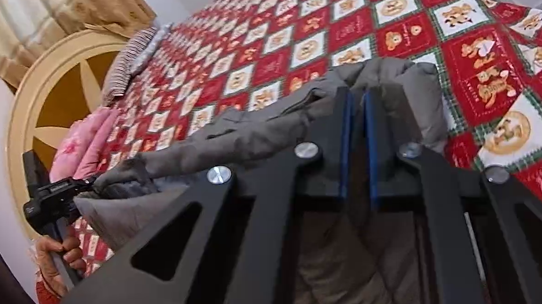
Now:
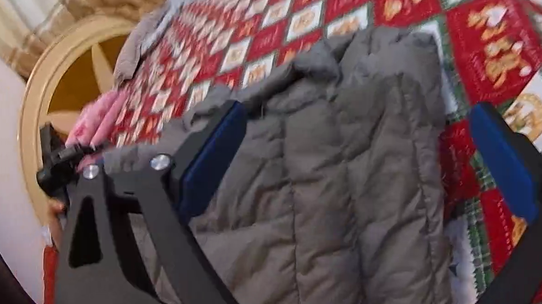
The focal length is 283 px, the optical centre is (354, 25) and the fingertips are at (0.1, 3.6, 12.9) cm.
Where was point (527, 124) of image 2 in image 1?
[514, 134]
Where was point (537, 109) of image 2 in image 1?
[522, 123]
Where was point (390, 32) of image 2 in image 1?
[395, 63]
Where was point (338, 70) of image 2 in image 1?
[350, 95]
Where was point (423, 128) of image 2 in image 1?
[430, 142]
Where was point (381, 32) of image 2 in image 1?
[388, 63]
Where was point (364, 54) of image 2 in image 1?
[374, 82]
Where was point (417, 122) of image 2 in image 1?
[426, 138]
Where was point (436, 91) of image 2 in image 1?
[439, 112]
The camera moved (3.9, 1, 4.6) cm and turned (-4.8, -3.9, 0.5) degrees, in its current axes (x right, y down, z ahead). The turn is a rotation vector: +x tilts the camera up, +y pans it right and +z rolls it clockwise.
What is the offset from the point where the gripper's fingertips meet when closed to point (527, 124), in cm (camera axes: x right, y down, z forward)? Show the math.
In image 1: (514, 134)
Lens distortion: too large to triangulate
Estimated depth ≈ 17.5 cm
Right of the camera ≈ 13.1 cm
Down from the camera ≈ 7.5 cm
From the fingertips = (right, down, depth) − fingertips = (13.1, 7.5, 17.5) − (0.1, 3.6, 12.9) = (13.0, 3.9, 4.6) cm
Would closing now pinch that exact spot? no
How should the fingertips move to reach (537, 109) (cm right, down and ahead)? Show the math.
In image 1: (522, 123)
Lens distortion: too large to triangulate
Estimated depth ≈ 17.9 cm
Right of the camera ≈ 14.3 cm
Down from the camera ≈ 6.6 cm
From the fingertips = (right, down, depth) − fingertips = (14.3, 6.6, 17.9) − (0.1, 3.6, 12.9) = (14.2, 3.0, 5.0) cm
Would closing now pinch that exact spot? no
